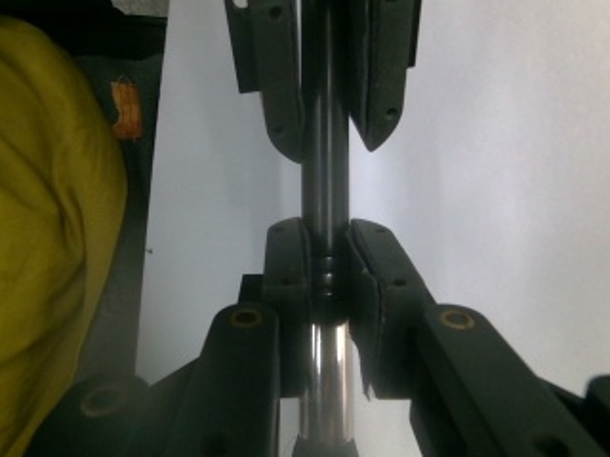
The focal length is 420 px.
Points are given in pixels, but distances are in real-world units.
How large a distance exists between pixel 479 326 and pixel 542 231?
0.130 meters

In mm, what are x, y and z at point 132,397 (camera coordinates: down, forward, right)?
(23, 55, -24)

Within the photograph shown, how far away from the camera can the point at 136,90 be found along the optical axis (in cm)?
29.9

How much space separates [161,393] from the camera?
0.060 m

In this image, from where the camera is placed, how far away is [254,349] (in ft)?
0.203

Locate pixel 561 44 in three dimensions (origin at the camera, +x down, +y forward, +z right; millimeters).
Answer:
(-80, 184, 112)

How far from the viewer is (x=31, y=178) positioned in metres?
0.244

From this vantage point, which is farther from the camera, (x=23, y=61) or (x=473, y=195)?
(x=23, y=61)

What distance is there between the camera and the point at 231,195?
0.179 meters

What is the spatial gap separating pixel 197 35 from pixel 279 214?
0.090 meters

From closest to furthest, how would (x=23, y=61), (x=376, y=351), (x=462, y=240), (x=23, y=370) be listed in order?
(x=376, y=351)
(x=462, y=240)
(x=23, y=370)
(x=23, y=61)

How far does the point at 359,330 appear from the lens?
87 mm

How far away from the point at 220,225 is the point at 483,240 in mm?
112

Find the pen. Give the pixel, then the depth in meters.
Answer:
(325, 191), 0.093 meters

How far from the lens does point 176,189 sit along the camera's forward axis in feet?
0.588

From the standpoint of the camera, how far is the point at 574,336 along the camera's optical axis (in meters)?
0.173

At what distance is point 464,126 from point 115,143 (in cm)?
21.8

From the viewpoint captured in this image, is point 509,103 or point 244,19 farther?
point 509,103
